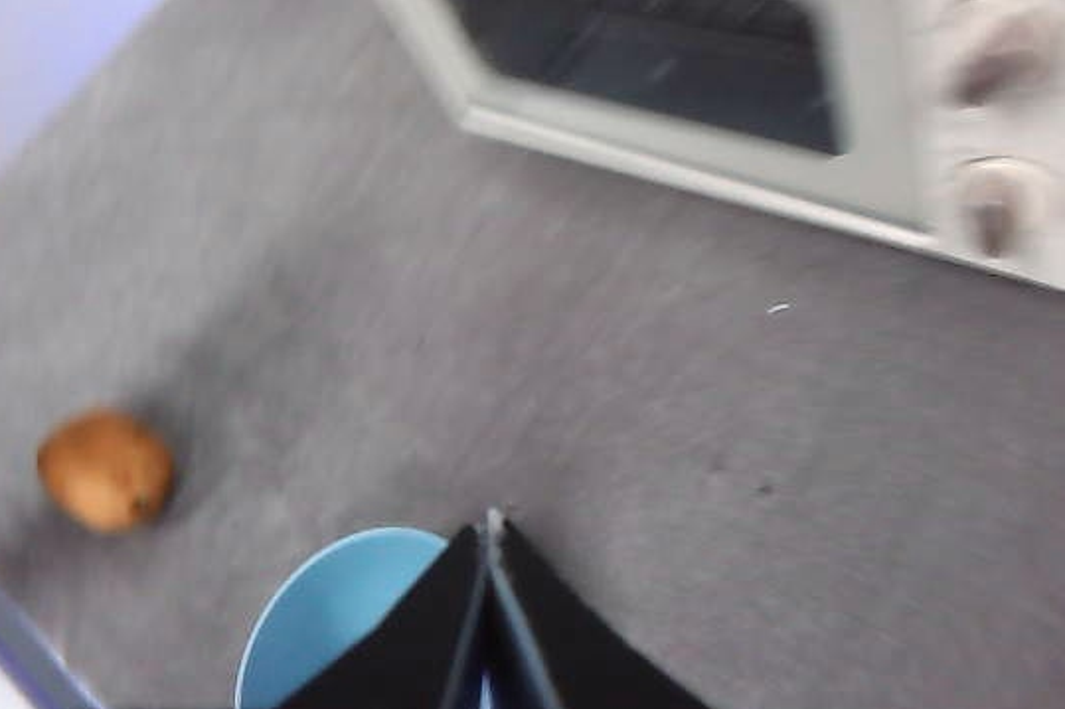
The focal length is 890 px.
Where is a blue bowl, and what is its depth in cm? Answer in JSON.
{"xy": [332, 615], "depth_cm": 40.5}
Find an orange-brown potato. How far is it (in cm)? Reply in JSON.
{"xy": [107, 467], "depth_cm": 49.0}
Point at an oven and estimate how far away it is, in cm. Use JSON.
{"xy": [777, 62], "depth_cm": 35.8}
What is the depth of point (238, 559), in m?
0.486
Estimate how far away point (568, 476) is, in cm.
43.3
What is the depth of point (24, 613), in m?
0.527
